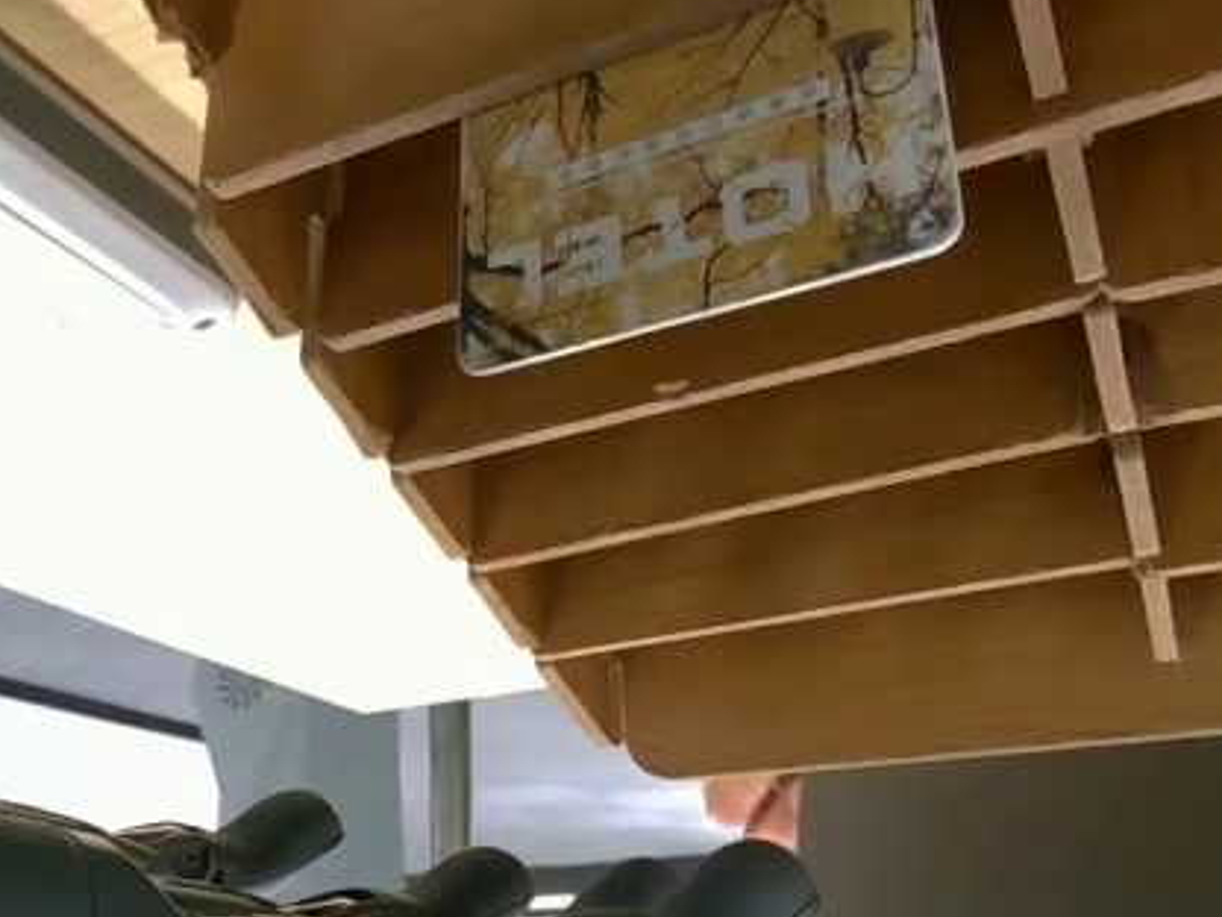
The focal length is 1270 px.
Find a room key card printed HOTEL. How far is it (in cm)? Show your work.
Location: (718, 174)
Opposite edges: (463, 231), (945, 102)
Size in the image = √((945 - 463)² + (231 - 102)²) = 499 px
Real size ≈ 5.2 cm
Depth = focal length · real size / size in the image = 1270 · 5.2 / 499 = 13.2 cm
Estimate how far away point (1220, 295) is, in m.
0.164
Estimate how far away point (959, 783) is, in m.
0.282
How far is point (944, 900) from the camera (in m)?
0.274
